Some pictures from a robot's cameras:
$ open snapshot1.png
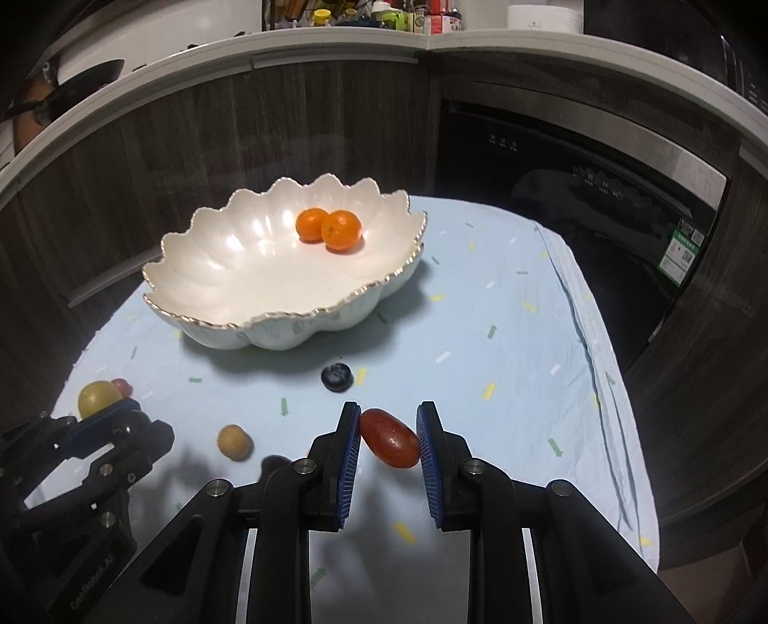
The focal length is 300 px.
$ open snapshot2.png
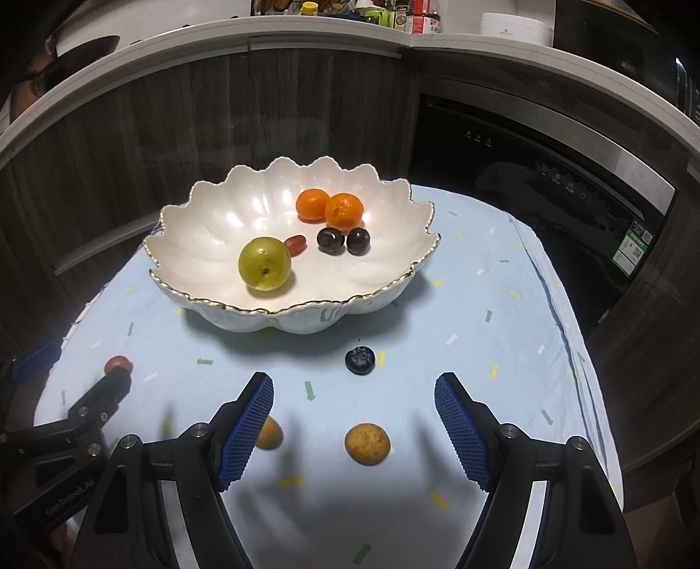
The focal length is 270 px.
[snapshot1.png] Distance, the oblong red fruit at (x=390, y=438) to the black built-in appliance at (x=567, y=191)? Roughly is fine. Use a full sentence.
The estimated distance from the black built-in appliance at (x=567, y=191) to the oblong red fruit at (x=390, y=438) is 473 millimetres.

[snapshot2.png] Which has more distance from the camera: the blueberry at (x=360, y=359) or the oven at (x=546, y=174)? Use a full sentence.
Ranking the oven at (x=546, y=174) and the blueberry at (x=360, y=359) by depth, the farther comes out as the oven.

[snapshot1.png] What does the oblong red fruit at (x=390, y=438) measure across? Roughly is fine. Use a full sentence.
To fit around the oblong red fruit at (x=390, y=438), the fingers should spread 18 millimetres.

